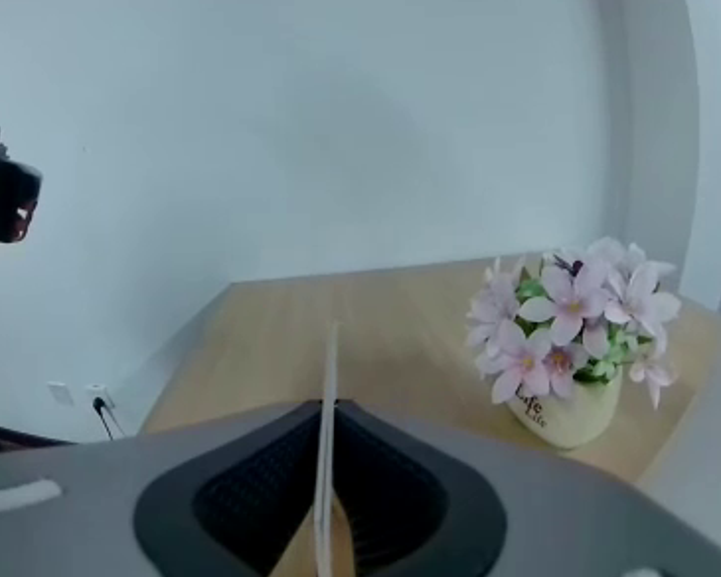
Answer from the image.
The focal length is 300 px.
Looking at this photo, what's the depth of the spot at pixel [295, 22]? Round it.
Answer:
48 centimeters
The spot at pixel [313, 334] is how far from the camera? Round it.
Answer:
49 centimeters
If I'm looking through this camera, how far away is the spot at pixel [546, 279]? Round it.
Answer:
23 centimeters
what depth is the spot at pixel [135, 54] at
Round it.
Answer:
44 centimeters
